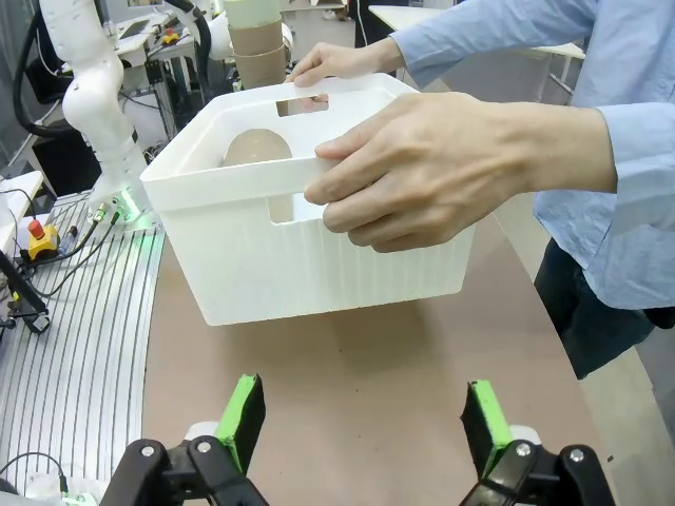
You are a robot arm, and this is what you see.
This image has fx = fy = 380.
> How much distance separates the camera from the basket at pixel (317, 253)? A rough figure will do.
0.32 metres
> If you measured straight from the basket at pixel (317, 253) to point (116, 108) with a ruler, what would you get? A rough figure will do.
0.66 metres
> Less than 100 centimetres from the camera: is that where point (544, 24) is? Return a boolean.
True
